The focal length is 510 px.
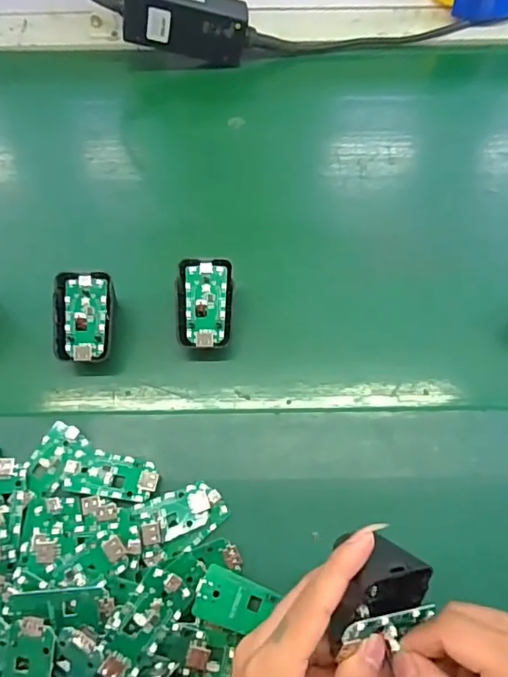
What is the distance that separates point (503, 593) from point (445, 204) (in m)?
0.352

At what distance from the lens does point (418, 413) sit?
37.2cm

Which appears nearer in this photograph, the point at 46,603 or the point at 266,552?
the point at 46,603

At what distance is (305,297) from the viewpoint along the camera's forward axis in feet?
1.829

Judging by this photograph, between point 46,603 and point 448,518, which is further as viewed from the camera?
point 448,518

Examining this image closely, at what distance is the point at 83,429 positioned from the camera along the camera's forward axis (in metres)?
0.375

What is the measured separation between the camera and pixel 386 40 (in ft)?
1.782

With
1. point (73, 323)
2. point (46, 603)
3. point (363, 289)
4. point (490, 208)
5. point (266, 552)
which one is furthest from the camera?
point (363, 289)

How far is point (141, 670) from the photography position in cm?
29.2

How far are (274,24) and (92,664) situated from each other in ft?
1.869

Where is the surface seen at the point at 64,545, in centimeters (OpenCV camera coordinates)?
(-12.2, 13.4, 32.5)

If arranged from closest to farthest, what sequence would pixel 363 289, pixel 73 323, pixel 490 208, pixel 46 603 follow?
pixel 46 603, pixel 73 323, pixel 490 208, pixel 363 289

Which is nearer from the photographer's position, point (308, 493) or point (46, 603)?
point (46, 603)

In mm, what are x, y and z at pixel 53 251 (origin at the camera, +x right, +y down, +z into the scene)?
(-180, -77, 475)

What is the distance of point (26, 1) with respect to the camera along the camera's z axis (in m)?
0.616

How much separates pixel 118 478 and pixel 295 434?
129 millimetres

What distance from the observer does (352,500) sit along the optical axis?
35.2cm

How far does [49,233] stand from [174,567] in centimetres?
31.8

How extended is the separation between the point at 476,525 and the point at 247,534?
0.528 ft

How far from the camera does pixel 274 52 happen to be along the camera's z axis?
539 mm

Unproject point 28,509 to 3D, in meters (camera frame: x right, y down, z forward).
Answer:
(-0.153, 0.118, 0.347)

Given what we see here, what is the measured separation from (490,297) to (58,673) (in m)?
0.459

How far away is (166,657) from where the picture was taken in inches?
11.84
